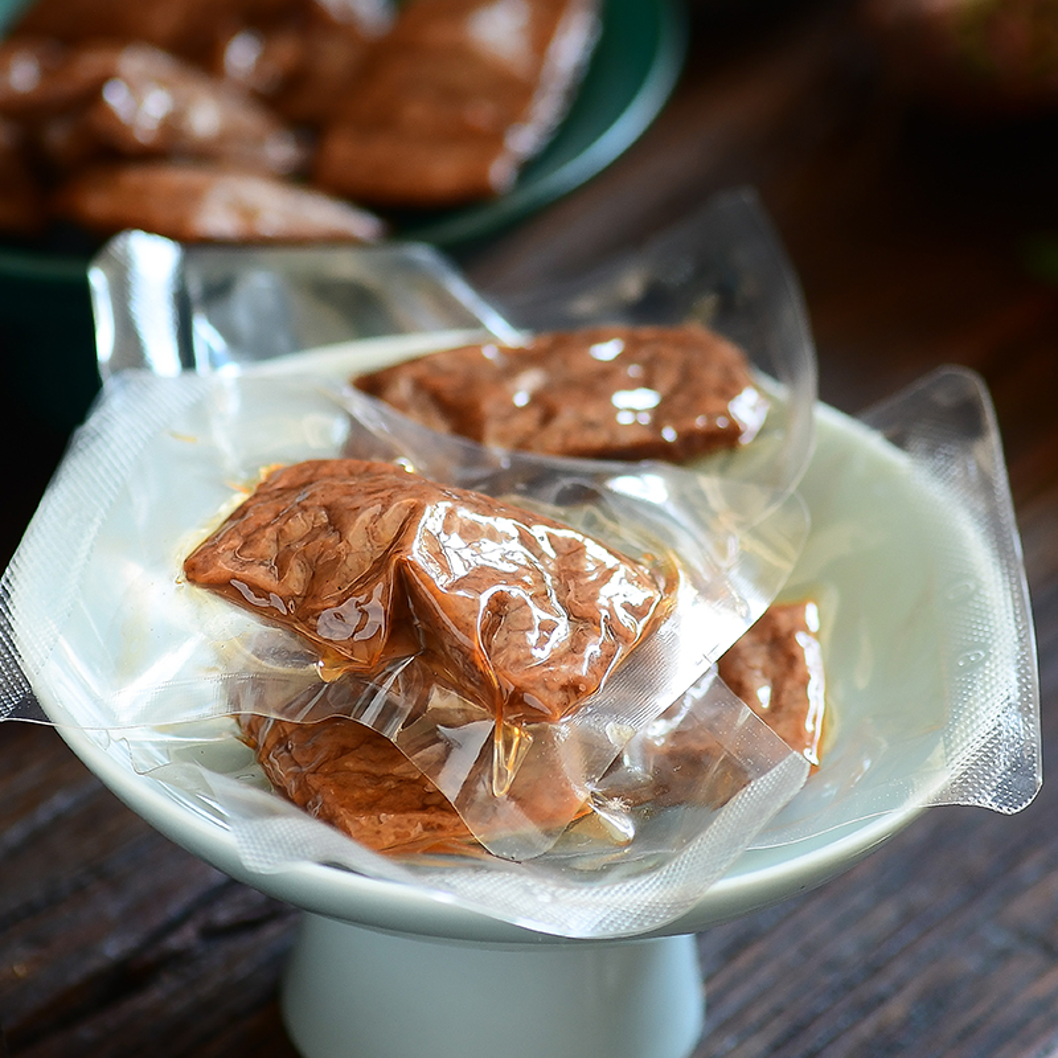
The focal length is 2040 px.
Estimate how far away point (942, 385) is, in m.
0.310
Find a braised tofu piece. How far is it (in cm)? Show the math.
Location: (430, 582)
Endpoints: (220, 530), (640, 638)
Size in pixels = √((640 − 220)² + (638 − 530)²) = 434 px
Physical size ≈ 5.4 cm
Distance from the camera = focal length × physical size / size in pixels = 2040 × 5.4 / 434 = 25.4 cm
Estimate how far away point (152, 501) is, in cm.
27.9
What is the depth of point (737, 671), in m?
0.279
